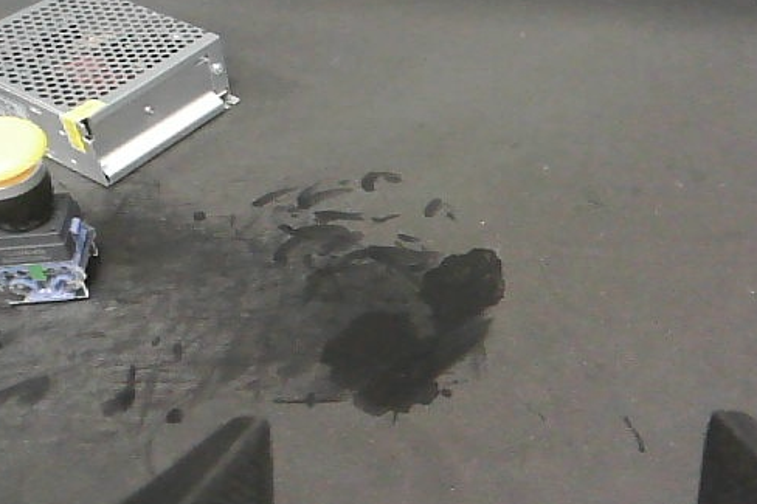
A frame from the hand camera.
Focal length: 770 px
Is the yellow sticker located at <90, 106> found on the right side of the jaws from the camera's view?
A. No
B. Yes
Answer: A
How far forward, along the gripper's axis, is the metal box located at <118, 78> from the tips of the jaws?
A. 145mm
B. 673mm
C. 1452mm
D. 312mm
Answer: D
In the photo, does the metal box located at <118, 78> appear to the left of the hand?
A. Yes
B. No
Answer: A
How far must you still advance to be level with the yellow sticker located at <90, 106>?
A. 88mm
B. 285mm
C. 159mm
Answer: B
